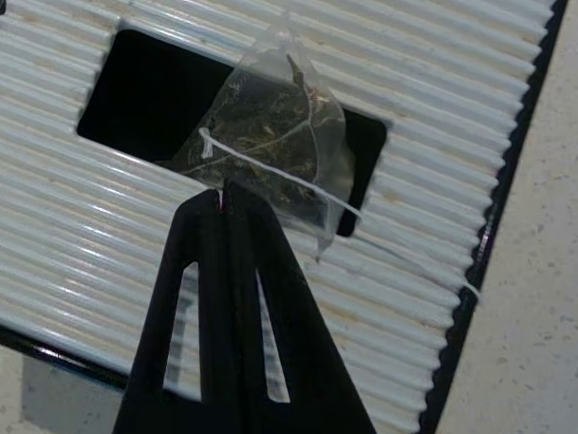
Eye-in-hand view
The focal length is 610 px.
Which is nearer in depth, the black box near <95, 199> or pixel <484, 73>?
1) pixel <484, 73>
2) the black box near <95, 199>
2
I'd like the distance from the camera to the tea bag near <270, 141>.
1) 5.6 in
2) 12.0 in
1
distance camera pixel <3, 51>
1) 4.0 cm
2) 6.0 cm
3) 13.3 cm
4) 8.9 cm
3
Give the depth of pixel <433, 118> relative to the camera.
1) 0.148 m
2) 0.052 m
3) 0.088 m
1
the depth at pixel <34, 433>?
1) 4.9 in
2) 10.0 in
2
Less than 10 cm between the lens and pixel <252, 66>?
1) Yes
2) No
2
